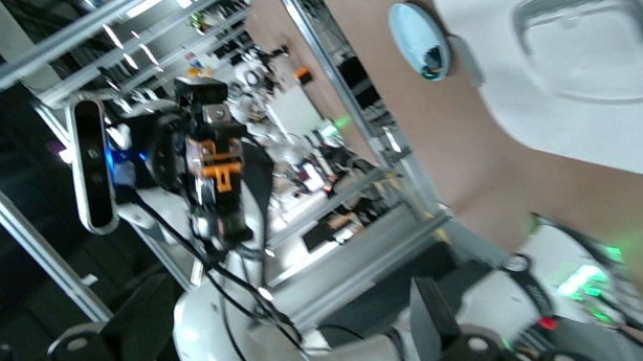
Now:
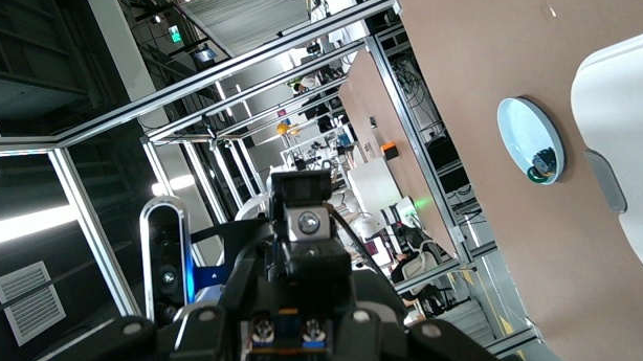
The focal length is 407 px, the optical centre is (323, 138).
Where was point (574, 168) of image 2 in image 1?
[457, 61]
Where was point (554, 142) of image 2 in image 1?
[439, 39]
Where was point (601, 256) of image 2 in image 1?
[487, 135]
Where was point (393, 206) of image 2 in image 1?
[315, 130]
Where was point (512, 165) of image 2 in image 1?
[409, 68]
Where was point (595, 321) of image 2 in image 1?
[489, 191]
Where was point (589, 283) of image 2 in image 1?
[481, 160]
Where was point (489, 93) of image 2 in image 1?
[381, 2]
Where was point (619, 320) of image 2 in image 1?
[505, 185]
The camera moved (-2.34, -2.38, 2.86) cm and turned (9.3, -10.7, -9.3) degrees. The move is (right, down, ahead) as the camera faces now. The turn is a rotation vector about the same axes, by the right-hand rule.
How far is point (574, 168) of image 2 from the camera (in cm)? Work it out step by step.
In image 1: (457, 61)
Lens distortion: small
Without the rotation = (457, 61) rotated by (-9.3, 10.7, 9.3) degrees = (551, 155)
Parallax in x = 551 - 574 = -23 px
Pixels from centre = 551 - 323 = 228 px
Depth = (focal length · move right - pixels from centre · move ahead) / parallax = (407 · (-2.34) - 228 · 2.86) / (-23) = (-952.38 - 652.08) / (-23) = -1604.46 / (-23) = 69.8 cm
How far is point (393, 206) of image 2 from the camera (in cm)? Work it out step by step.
In image 1: (315, 130)
Lens distortion: small
Without the rotation = (315, 130) rotated by (-9.3, 10.7, 9.3) degrees = (388, 202)
Parallax in x = 388 - 393 = -5 px, too small to triangulate
Depth ≈ 297.8 cm
